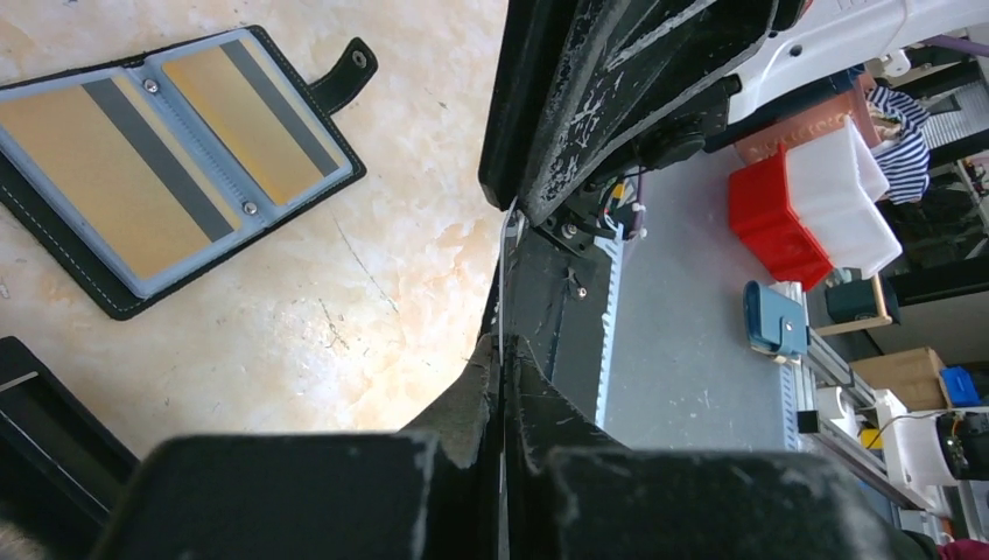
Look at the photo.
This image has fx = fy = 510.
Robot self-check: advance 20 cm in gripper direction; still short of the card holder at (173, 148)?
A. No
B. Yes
A.
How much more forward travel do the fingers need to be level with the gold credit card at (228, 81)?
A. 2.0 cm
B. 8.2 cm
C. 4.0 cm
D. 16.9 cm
D.
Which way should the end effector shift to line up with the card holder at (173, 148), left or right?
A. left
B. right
A.
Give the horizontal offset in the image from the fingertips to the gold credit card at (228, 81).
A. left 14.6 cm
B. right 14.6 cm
A.
